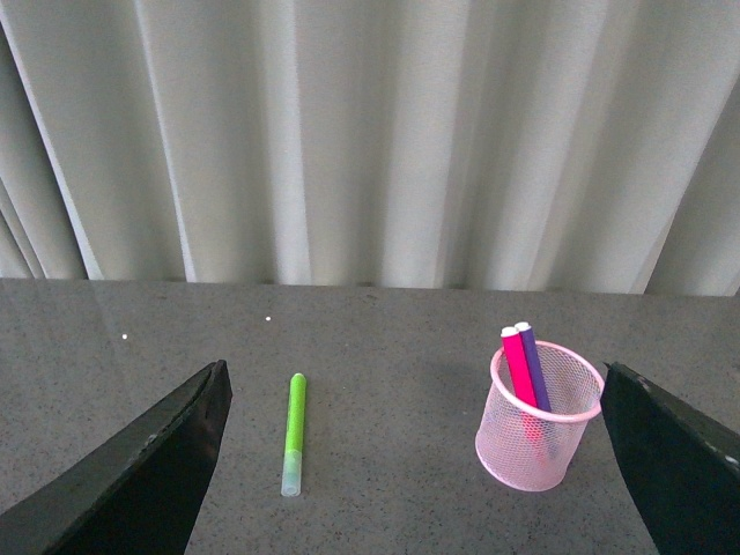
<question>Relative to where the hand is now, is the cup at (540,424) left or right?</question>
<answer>right</answer>
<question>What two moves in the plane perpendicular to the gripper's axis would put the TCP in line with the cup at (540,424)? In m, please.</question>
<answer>right: 0.119 meters, down: 0.194 meters</answer>
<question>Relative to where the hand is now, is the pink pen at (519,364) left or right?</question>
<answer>right</answer>
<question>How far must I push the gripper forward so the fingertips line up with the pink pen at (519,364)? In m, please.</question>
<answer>about 0.209 meters</answer>
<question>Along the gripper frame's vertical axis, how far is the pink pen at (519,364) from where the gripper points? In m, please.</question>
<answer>down: 0.170 meters</answer>
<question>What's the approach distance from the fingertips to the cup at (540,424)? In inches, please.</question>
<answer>about 6.6 inches</answer>
